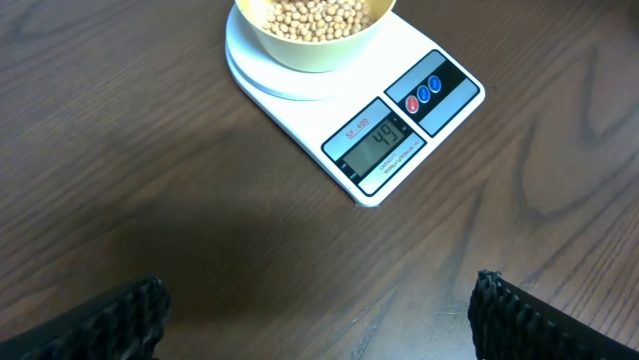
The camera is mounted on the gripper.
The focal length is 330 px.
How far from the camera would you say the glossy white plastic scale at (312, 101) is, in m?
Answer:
0.260
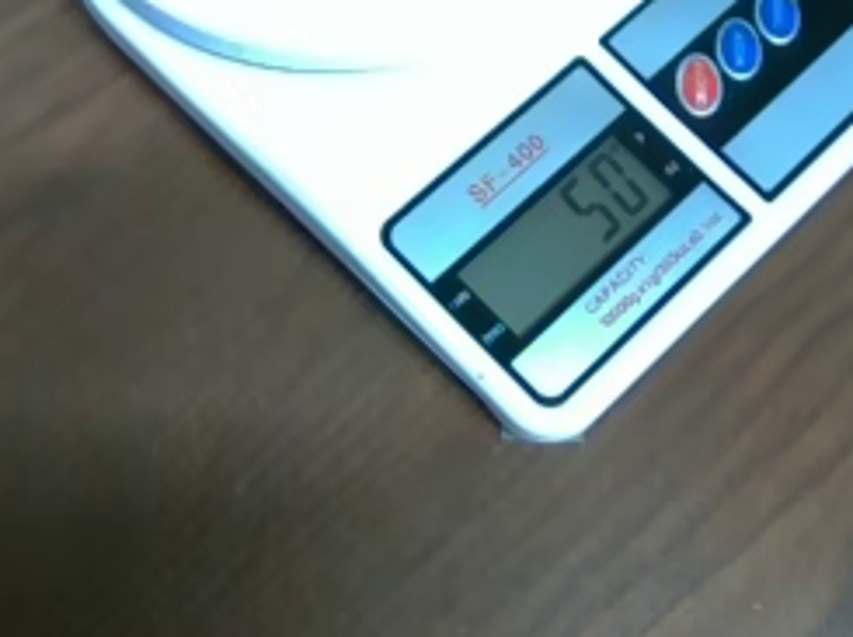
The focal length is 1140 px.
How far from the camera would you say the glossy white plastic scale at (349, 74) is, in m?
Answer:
0.260
